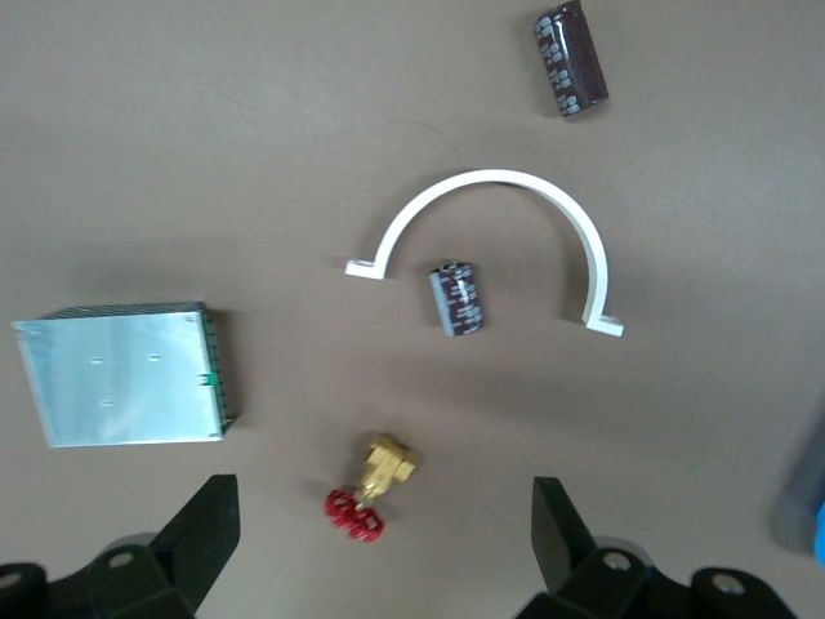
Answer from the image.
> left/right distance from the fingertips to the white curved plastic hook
1.9 cm to the left
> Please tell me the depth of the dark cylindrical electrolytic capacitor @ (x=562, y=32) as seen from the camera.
30.1 cm
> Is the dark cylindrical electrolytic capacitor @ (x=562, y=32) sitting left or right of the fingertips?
right
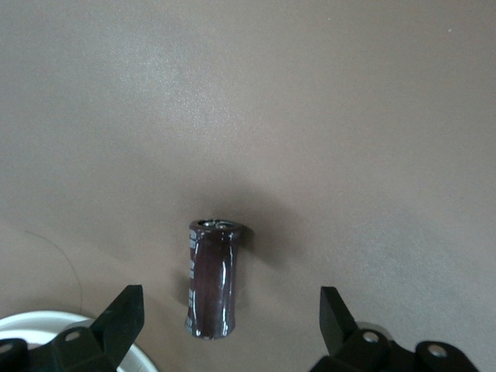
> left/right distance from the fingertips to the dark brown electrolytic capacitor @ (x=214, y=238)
0.9 cm to the left
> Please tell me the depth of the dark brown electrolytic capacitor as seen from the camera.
16.0 cm
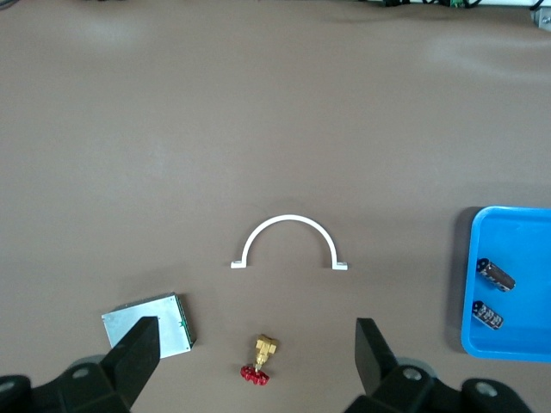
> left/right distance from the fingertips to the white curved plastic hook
6.1 cm to the left
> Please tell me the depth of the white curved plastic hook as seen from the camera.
56.5 cm
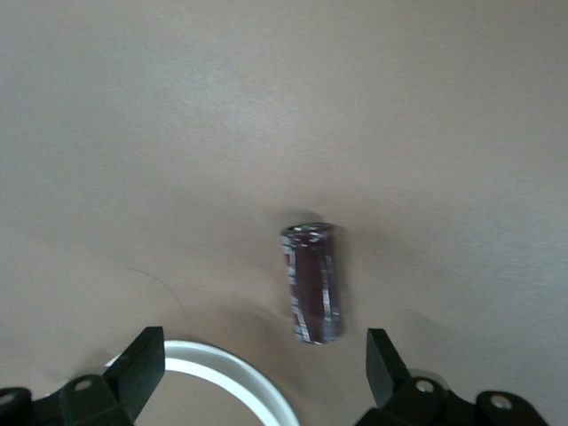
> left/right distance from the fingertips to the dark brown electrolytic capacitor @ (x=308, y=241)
2.1 cm to the right
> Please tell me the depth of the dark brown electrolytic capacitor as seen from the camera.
17.9 cm
